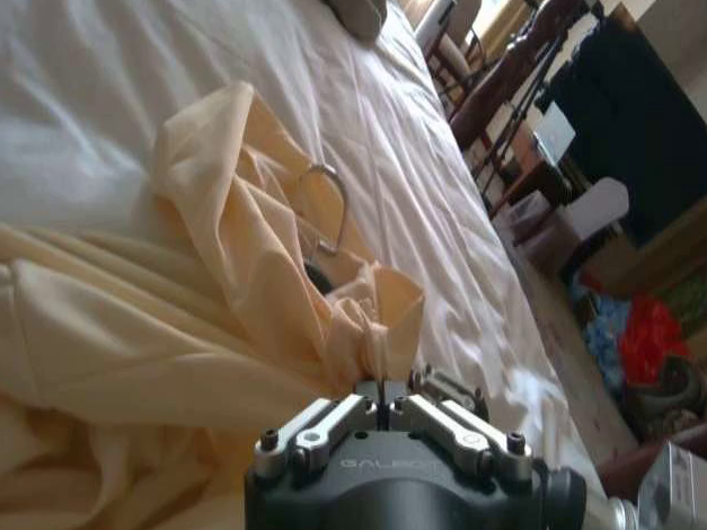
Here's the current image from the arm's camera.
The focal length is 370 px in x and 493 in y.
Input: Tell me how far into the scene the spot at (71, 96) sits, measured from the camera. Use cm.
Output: The camera is 28.4 centimeters from the spot at (71, 96).
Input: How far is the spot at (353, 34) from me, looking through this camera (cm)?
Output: Around 83.3 centimeters.
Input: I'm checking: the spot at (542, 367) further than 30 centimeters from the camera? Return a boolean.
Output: true
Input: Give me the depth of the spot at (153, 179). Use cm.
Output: Close to 27.7 centimeters.
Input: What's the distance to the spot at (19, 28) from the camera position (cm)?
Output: Approximately 27.9 centimeters.
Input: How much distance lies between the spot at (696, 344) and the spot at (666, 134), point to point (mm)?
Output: Roughly 1496 millimeters.
